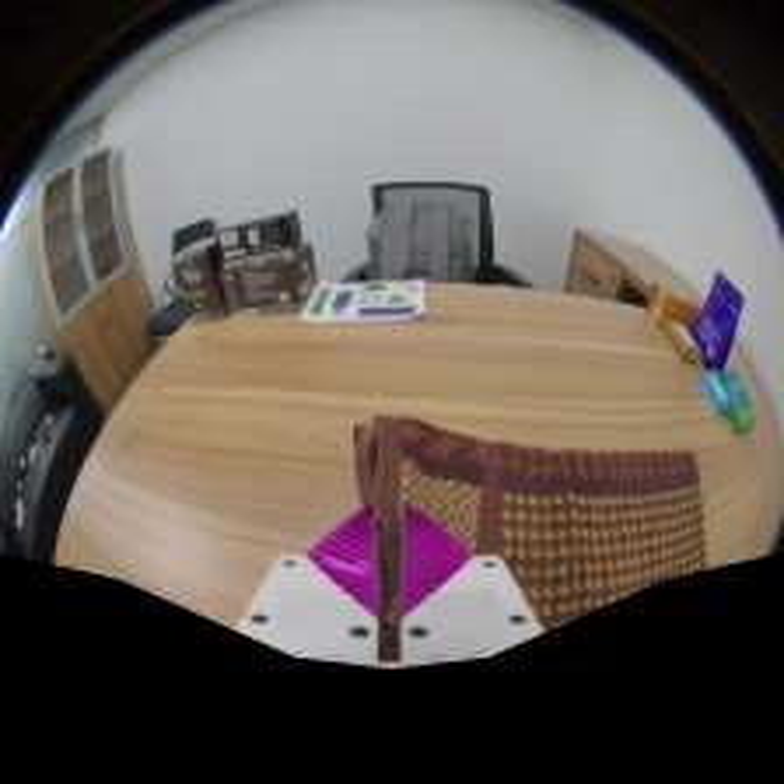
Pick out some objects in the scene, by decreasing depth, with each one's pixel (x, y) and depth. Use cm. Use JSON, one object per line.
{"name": "black office chair", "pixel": [162, 323], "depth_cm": 131.6}
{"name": "black office chair", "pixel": [470, 201], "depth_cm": 88.7}
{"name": "gray backpack", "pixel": [407, 239], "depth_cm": 83.6}
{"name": "white printed paper", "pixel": [330, 299], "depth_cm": 50.6}
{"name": "brown cardboard box", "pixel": [285, 278], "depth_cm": 44.1}
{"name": "brown cardboard box", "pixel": [194, 267], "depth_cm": 41.2}

